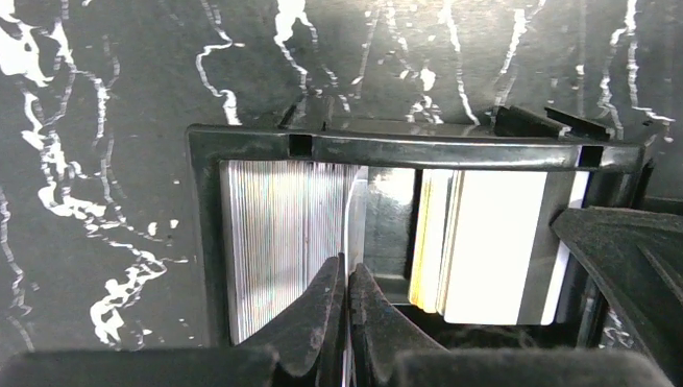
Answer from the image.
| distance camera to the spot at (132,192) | 225mm |
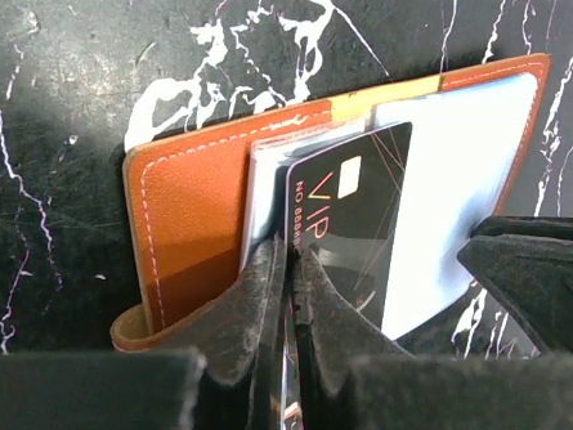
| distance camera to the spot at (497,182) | 216mm |
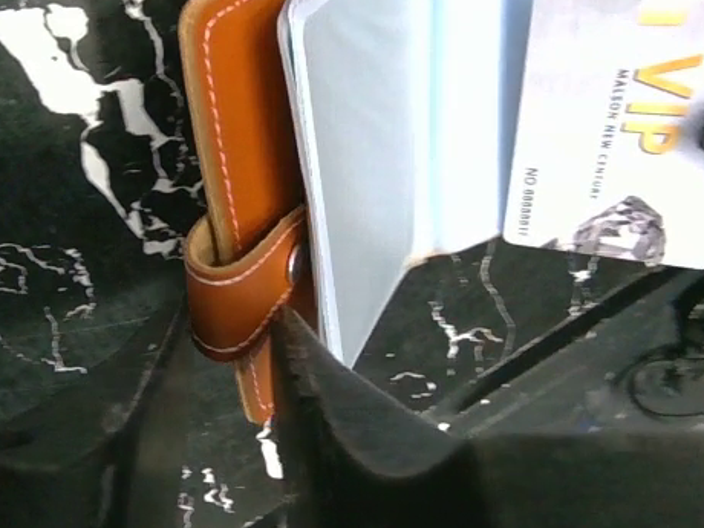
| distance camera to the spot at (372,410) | 89mm |
